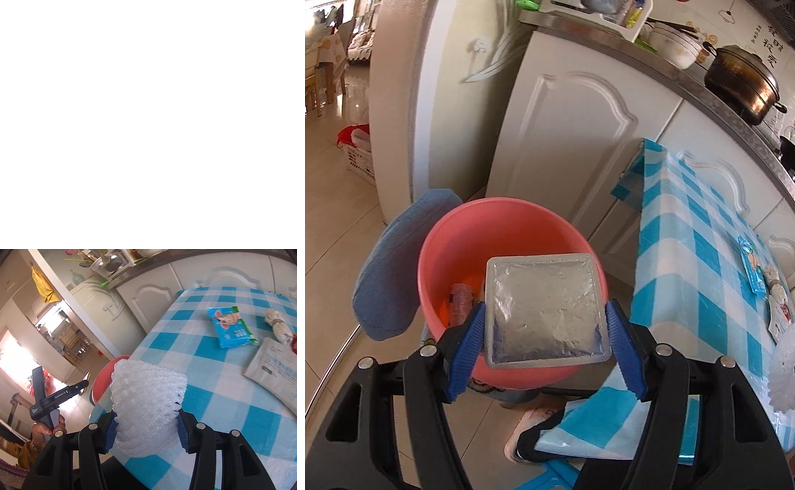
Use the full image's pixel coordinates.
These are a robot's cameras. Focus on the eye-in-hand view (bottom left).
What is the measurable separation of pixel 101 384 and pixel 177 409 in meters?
0.442

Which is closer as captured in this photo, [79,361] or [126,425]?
[126,425]

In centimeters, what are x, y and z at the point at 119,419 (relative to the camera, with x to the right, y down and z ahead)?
(-2.4, 4.1, 9.3)

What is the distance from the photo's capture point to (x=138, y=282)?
0.516 meters

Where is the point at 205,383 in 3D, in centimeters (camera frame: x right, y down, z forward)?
(8.3, 2.0, 16.3)

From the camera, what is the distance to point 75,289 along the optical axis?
20.55 inches

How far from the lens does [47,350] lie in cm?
178.2

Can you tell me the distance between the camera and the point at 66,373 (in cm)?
220.4

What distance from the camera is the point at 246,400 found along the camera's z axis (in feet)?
0.382

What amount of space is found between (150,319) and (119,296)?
0.294 m

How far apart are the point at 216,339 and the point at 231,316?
6.9 cm

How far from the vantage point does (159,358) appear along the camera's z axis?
0.241 metres

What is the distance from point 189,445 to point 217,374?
0.436 feet

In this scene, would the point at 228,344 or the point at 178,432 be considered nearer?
the point at 178,432

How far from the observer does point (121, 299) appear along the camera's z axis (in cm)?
74.7

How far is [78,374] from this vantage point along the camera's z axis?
6.698 feet

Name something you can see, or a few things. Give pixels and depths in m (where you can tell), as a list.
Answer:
- bucket (101, 380): 0.485 m
- white pouch (276, 376)
- white foam net sleeve (148, 399)
- blue-checked tablecloth (217, 399): 0.140 m
- blue snack packet (231, 326): 0.183 m
- white crumpled wad (278, 326)

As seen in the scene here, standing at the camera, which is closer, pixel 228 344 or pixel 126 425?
pixel 126 425
